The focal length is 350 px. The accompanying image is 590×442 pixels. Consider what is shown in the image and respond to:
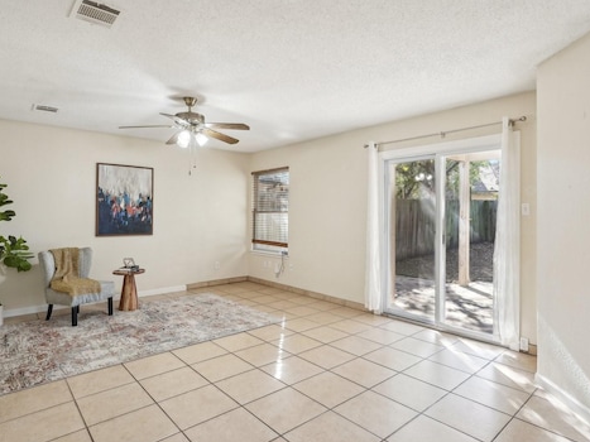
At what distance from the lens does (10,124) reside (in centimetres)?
479

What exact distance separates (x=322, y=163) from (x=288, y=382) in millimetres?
3631

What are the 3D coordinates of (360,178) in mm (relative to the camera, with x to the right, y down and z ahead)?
(966, -620, 5123)

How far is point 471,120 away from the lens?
3924 millimetres

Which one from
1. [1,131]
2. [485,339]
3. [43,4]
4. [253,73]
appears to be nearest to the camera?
[43,4]

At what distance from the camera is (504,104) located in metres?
3.66

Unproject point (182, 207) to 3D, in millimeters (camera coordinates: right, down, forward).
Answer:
(-2033, -243, 6425)

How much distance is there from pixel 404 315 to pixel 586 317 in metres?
2.45

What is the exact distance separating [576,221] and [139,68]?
12.0 ft

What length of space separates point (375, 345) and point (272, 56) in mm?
3004

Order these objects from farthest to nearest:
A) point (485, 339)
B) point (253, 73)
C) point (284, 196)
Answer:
point (284, 196), point (485, 339), point (253, 73)

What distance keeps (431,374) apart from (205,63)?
10.8 feet

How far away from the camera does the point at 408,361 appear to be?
3.34 m

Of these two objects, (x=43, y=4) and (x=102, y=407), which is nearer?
(x=43, y=4)

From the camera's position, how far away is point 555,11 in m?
2.15

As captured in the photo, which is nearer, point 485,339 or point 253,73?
point 253,73

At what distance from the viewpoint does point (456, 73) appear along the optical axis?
308 centimetres

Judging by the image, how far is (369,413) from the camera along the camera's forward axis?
2465mm

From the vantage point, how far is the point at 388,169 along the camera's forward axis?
16.0ft

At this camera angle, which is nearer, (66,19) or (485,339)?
(66,19)

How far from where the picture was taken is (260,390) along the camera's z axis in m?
2.78

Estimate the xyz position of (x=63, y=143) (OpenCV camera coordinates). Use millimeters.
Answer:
(-3362, -1134, 5178)

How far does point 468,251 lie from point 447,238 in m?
0.27
